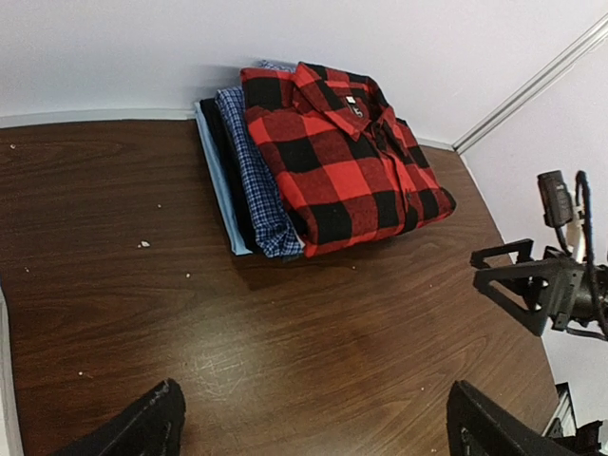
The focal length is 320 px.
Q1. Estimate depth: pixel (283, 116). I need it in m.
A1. Around 0.30 metres

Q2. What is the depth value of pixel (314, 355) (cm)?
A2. Around 33 centimetres

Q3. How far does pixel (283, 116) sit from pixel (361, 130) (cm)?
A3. Around 8 centimetres

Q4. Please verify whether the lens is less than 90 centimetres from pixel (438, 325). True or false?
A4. True

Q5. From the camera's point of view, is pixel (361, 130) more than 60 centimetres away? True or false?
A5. False

